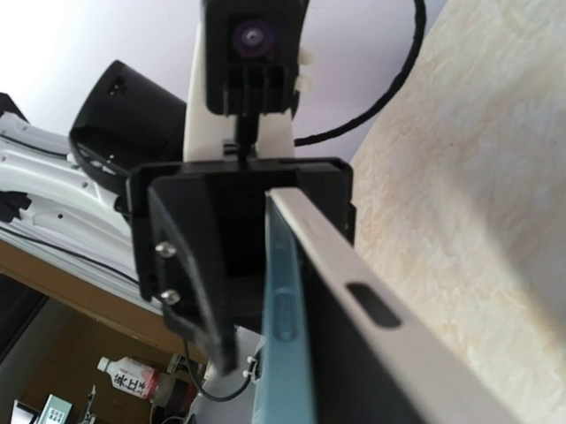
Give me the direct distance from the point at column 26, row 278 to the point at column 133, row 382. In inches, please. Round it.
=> 37 in.
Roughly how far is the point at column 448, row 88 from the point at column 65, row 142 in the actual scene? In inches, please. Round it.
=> 14 in.
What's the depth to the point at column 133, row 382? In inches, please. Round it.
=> 37 in.
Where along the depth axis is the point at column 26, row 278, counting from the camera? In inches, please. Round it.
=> 64 in.
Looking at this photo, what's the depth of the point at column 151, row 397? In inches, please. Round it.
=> 38 in.
